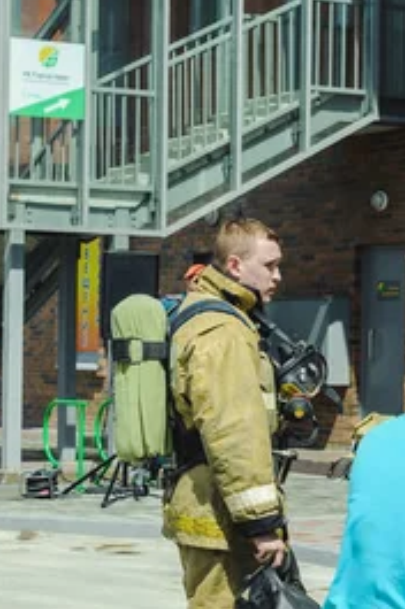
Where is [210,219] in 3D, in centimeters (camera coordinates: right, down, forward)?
(10, -108, 2359)

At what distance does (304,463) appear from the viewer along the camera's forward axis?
19988 millimetres

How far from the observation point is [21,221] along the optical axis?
17174mm

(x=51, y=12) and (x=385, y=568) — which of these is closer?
(x=385, y=568)

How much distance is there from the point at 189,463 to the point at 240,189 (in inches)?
509

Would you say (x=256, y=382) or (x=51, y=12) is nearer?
(x=256, y=382)

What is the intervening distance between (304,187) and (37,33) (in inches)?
207

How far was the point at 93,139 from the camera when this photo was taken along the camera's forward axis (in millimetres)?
17594

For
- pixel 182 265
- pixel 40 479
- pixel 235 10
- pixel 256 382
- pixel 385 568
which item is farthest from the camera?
pixel 182 265

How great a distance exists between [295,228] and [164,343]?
16005mm

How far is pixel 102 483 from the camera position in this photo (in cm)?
1647

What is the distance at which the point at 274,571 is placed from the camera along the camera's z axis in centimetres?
554

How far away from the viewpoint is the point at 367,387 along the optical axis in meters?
20.8

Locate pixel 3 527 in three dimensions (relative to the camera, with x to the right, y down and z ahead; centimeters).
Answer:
(-151, 170, 1414)

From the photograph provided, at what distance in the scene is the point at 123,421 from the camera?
5.95 m

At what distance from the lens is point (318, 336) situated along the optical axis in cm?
2093

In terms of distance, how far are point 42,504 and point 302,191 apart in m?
7.63

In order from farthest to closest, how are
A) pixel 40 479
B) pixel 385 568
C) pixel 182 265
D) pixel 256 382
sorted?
pixel 182 265
pixel 40 479
pixel 256 382
pixel 385 568

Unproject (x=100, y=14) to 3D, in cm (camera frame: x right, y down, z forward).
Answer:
(-97, -273, 1765)

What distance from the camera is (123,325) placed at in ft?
19.8

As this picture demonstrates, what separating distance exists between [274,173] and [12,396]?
13.0 feet

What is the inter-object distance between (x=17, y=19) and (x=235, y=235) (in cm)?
1162
